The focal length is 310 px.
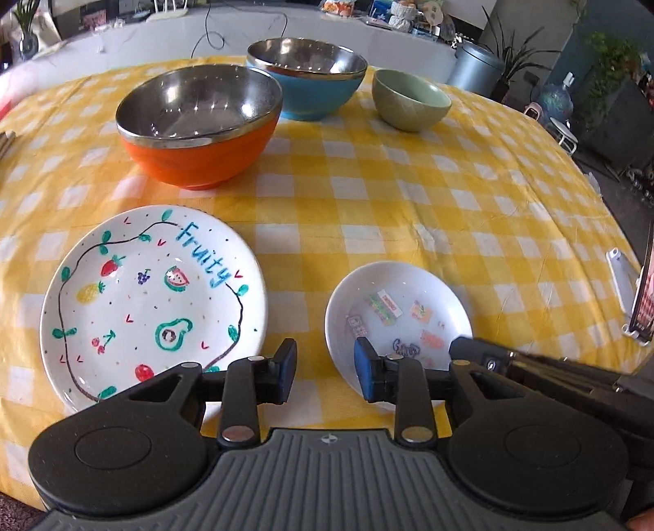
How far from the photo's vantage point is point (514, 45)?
1183 millimetres

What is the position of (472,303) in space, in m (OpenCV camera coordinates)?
(0.104, 0.022, 0.202)

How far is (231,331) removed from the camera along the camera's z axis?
0.474 feet

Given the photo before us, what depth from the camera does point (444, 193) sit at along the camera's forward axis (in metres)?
0.263

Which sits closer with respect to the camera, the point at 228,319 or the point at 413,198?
the point at 228,319

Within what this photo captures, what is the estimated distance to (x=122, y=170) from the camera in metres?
0.206

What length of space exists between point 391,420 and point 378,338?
4.7 cm

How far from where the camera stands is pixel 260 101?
0.655 feet

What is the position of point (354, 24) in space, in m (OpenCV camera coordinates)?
(0.117, -1.107, 1.020)

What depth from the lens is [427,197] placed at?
0.254 meters

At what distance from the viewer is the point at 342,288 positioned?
0.539 feet

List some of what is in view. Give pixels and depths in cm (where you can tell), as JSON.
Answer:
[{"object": "blue bowl", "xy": [307, 78], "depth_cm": 21.8}, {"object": "stand", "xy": [621, 282]}, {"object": "orange bowl", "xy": [200, 123], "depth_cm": 19.8}, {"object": "grey bin", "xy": [476, 68], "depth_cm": 106.1}, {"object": "green bowl", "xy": [411, 100], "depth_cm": 25.6}, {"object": "small white dish", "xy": [399, 323], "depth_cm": 17.2}]

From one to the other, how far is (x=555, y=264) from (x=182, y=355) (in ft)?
1.087

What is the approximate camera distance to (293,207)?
216mm

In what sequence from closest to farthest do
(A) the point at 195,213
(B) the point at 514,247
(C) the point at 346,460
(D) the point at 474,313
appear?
(C) the point at 346,460, (A) the point at 195,213, (D) the point at 474,313, (B) the point at 514,247

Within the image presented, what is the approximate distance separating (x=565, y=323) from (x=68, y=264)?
0.386 meters

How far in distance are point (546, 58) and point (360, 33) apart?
1430 mm

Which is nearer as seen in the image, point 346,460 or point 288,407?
point 346,460
